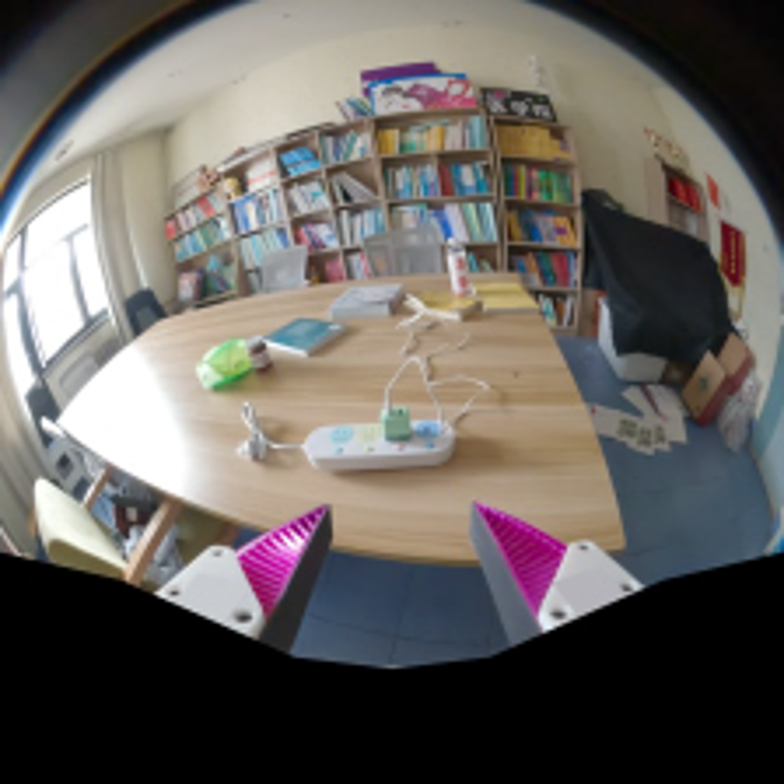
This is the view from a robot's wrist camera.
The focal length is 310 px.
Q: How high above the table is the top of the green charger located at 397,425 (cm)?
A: 7.9 cm
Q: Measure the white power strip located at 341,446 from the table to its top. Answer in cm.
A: 3.8 cm
